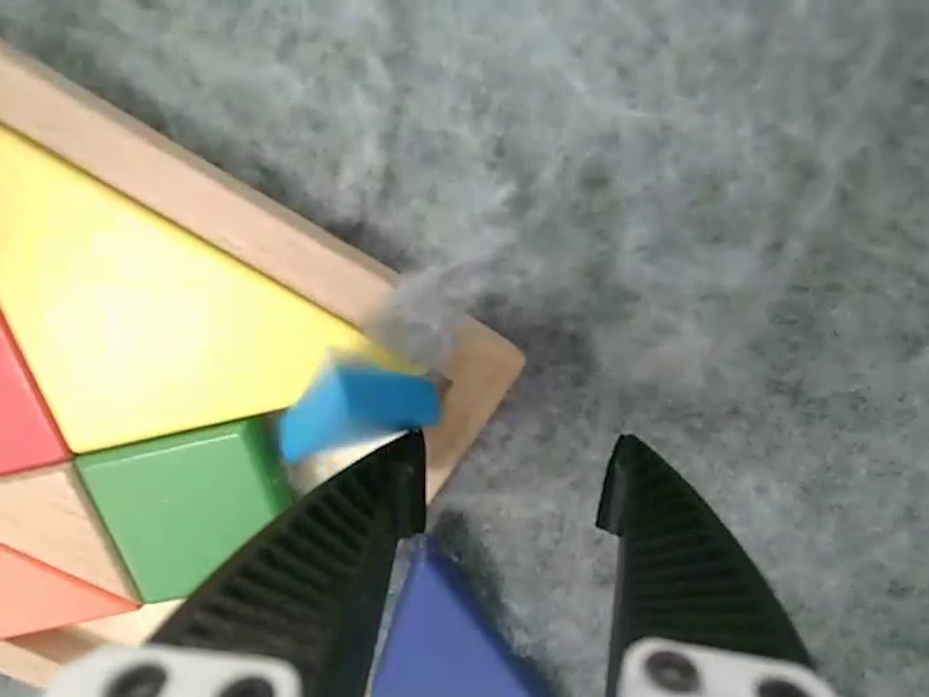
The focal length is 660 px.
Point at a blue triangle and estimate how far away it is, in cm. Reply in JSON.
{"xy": [359, 402], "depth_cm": 10.7}
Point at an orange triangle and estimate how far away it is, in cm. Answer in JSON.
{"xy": [39, 596], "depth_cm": 13.6}
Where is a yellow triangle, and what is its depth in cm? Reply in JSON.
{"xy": [150, 334], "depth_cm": 11.8}
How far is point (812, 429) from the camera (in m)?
0.134
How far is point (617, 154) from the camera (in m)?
0.116
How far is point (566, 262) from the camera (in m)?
0.122
